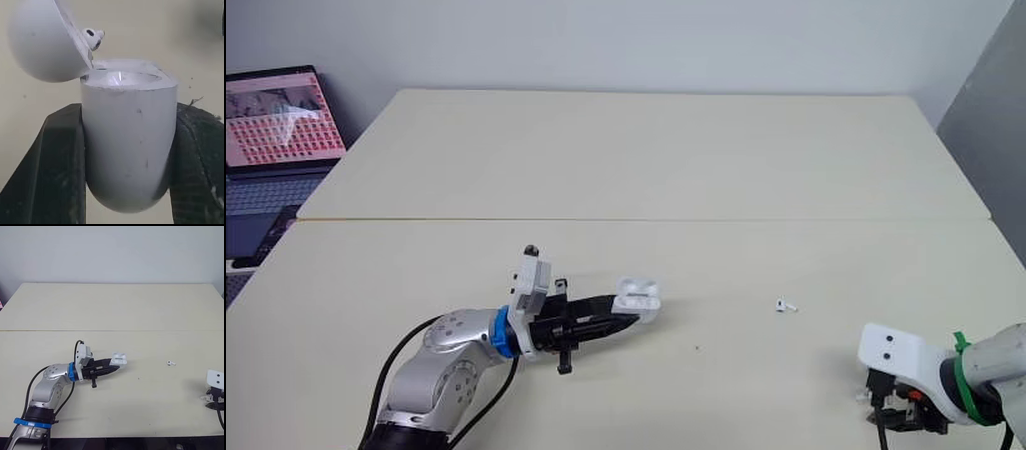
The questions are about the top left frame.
Which is at a greater distance from the camera, the spot at pixel column 211, row 31 or the spot at pixel column 104, row 140? Tell me briefly. Answer: The spot at pixel column 211, row 31 is farther.
Estimate the distance from the camera to the spot at pixel column 100, row 164. Answer in meters. Round it. Tell me briefly. Answer: Close to 0.08 metres.
Find the real distance, not the image one, between the spot at pixel column 69, row 63 and the spot at pixel column 66, row 181. Answer in meters. Round it. Tell me briefly. Answer: Roughly 0.03 metres.
How far into the scene is the spot at pixel column 139, row 97, counting from the camera, in meters? Round it. Tell me briefly. Answer: Somewhere near 0.07 metres.
